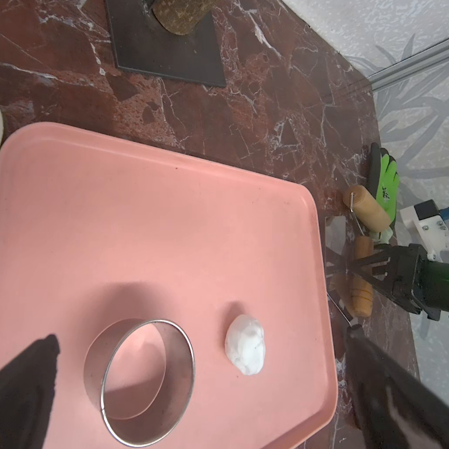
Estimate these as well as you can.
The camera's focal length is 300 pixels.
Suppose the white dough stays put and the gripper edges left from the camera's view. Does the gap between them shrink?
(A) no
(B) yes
A
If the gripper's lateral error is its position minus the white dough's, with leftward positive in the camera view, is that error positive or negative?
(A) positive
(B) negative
A
